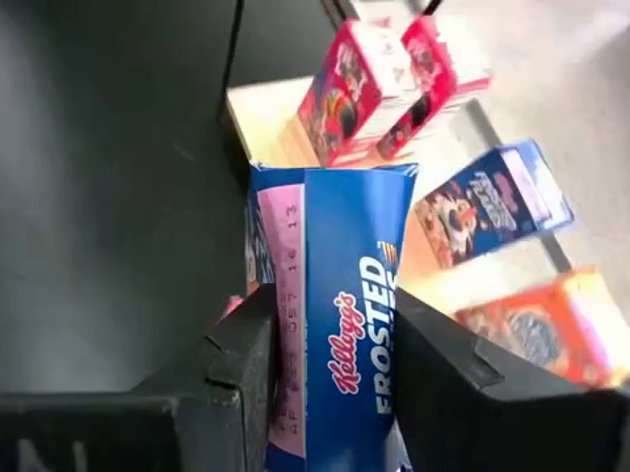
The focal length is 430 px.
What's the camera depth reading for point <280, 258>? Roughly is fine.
The depth at point <280, 258> is 4 inches.
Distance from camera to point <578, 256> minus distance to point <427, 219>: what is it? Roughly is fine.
The difference in camera distance, point <578, 256> minus point <427, 219>, is 51 inches.
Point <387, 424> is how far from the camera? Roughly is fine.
In camera coordinates, point <387, 424> has a depth of 4 inches.
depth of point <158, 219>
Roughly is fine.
From the lens, point <158, 219> is about 16 inches away.
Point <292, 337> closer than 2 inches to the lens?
No
